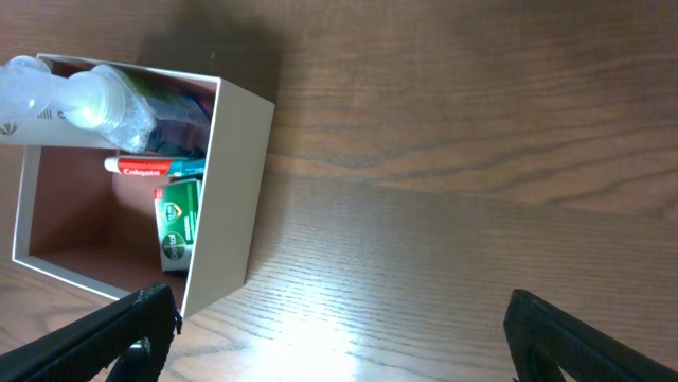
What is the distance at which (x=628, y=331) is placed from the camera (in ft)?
0.866

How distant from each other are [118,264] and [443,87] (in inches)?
14.11

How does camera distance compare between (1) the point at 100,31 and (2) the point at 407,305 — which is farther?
(1) the point at 100,31

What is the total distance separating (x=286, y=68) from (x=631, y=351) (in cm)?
32.5

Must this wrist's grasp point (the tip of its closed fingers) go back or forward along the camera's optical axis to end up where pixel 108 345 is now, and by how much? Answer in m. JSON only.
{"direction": "back", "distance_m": 0.025}

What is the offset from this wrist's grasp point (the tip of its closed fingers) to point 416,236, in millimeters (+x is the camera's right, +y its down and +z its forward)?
(72, 7, 211)

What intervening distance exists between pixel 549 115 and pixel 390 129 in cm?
12.8

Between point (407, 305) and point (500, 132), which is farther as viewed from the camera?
point (407, 305)

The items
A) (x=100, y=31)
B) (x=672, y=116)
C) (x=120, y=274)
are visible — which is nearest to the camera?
(x=672, y=116)

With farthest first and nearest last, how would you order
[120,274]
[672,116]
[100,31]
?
1. [100,31]
2. [120,274]
3. [672,116]

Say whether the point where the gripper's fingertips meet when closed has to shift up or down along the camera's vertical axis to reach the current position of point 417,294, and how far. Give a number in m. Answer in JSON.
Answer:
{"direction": "down", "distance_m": 0.059}

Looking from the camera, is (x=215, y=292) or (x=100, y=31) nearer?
(x=215, y=292)

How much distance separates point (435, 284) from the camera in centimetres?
30.2

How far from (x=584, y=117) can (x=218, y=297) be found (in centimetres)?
34.2

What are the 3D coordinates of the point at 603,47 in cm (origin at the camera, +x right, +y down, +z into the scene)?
(20.8, -11.0, 26.4)

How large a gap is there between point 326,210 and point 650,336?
0.274m

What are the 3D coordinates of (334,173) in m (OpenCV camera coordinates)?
(-0.001, -0.015, 0.324)

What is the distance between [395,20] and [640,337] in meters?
0.323

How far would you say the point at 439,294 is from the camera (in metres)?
0.301

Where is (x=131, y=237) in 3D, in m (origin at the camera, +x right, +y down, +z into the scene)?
(-0.230, 0.054, 0.386)

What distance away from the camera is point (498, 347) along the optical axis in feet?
0.949

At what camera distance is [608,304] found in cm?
26.7

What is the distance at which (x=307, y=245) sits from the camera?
13.10 inches

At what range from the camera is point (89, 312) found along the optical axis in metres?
0.410

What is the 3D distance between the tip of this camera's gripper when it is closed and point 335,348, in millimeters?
261

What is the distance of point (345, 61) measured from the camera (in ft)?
1.044

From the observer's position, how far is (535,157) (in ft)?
0.914
